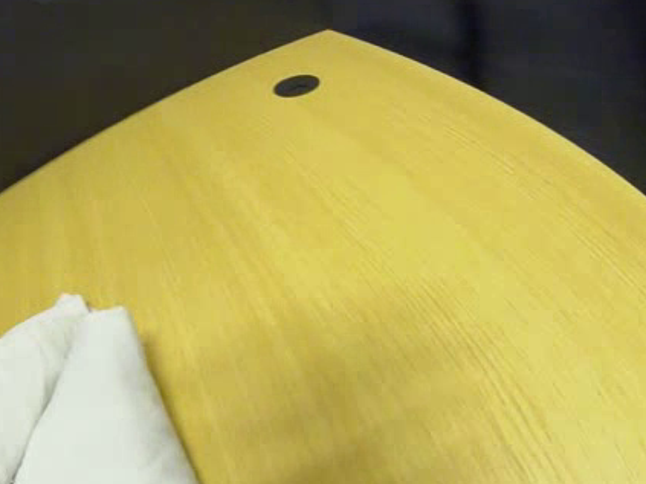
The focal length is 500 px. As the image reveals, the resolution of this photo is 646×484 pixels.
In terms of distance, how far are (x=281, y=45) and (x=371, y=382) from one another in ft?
2.04

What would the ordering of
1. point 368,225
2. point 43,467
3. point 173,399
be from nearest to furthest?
1. point 43,467
2. point 173,399
3. point 368,225

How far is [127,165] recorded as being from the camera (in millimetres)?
578

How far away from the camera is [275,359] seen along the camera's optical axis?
32.6 cm

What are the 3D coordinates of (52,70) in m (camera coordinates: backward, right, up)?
(-0.536, -0.313, 0.270)

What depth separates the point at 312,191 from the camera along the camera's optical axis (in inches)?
18.22

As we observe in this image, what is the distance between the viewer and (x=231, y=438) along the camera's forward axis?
0.28 metres

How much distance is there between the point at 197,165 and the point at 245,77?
8.61 inches

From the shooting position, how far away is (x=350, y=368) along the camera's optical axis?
0.31 m

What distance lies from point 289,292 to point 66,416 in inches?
7.57

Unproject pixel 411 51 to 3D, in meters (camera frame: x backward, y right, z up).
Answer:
(-0.687, 0.160, 0.321)

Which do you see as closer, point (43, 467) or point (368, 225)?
point (43, 467)

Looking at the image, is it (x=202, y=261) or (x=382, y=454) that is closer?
(x=382, y=454)

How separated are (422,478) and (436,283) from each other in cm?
15.5

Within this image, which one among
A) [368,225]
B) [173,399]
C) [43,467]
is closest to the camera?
[43,467]

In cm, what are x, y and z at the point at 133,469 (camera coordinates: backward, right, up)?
(-22.9, -9.8, -14.3)

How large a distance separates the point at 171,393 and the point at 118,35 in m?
0.52

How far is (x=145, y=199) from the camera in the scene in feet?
1.70

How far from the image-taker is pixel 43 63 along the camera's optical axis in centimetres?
51.9

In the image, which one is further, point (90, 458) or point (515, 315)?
point (515, 315)

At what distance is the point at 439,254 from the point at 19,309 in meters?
0.41

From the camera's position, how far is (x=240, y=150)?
54.2 cm

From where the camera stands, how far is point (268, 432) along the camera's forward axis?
28.4cm
